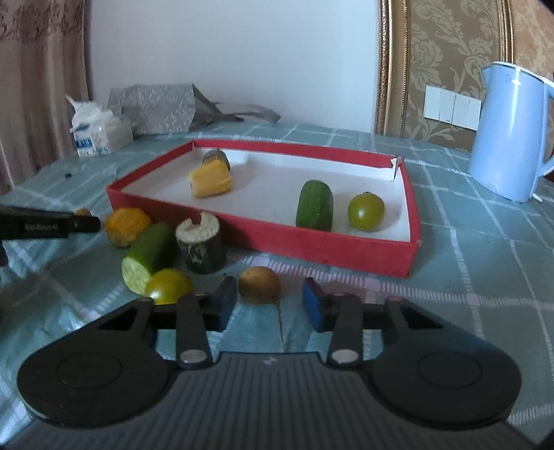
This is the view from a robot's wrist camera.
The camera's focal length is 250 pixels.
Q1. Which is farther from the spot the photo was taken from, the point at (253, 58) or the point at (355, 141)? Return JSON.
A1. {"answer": "point at (253, 58)"}

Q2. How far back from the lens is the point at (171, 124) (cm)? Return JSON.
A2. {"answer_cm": 55.0}

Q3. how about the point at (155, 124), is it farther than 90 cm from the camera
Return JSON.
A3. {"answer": false}

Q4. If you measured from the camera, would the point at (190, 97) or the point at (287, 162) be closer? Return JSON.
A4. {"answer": "point at (287, 162)"}

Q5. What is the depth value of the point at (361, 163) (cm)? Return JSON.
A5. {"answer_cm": 32.4}

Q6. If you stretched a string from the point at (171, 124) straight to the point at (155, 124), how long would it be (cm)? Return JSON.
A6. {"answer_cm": 4.7}

